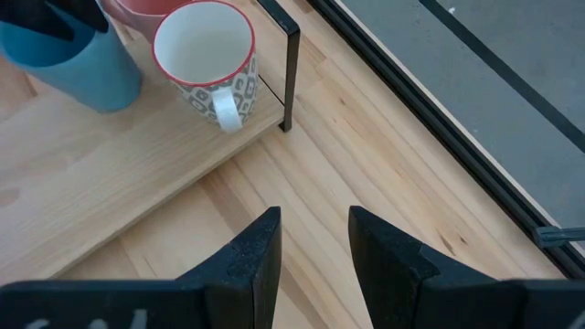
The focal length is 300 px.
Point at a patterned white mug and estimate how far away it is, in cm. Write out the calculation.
Pixel: (204, 45)
Endpoints: (180, 95), (250, 25)
Apparent size = sqrt((250 - 180)**2 + (95 - 25)**2) = 99 px
True size ~ 8.4 cm
Distance from the camera = focal length * true size / apparent size = 300 * 8.4 / 99 = 25.5 cm
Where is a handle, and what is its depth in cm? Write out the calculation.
Pixel: (222, 96)
Endpoints: (219, 88), (233, 132)
Apparent size = sqrt((233 - 219)**2 + (132 - 88)**2) = 46 px
True size ~ 3.8 cm
Distance from the camera = focal length * true size / apparent size = 300 * 3.8 / 46 = 24.8 cm
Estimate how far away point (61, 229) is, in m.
0.307
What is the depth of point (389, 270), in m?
0.072
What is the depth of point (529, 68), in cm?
142.1
